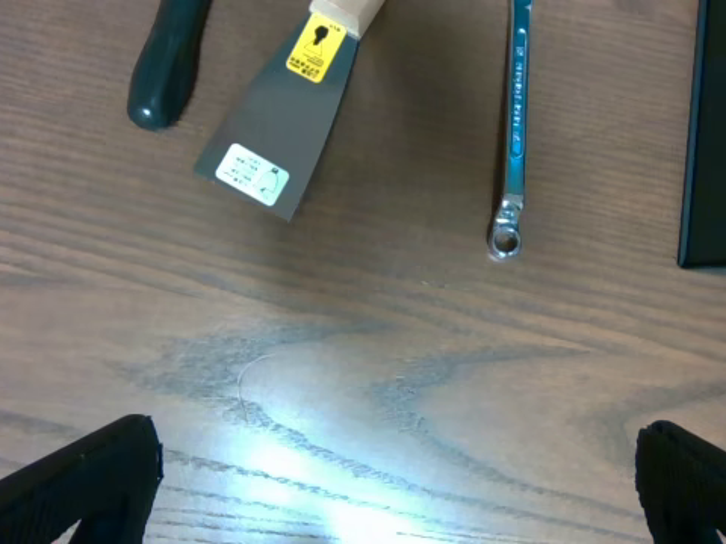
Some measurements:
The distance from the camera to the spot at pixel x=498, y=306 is 0.240 metres.
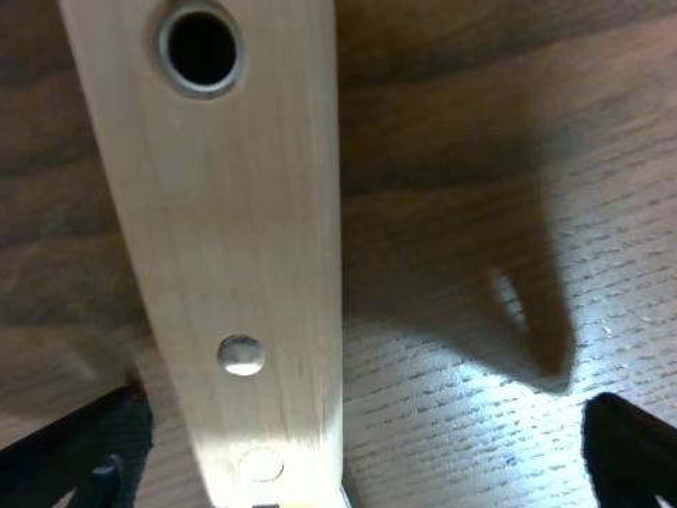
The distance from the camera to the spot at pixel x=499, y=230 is 0.085 metres.
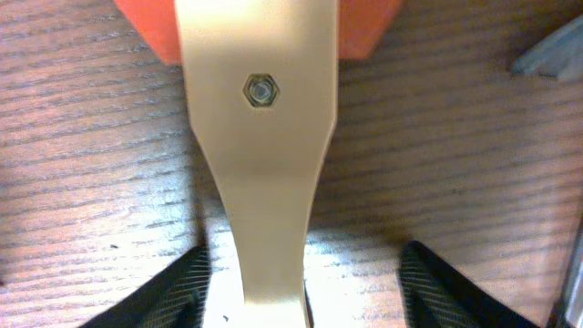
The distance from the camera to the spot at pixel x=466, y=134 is 0.086 metres.
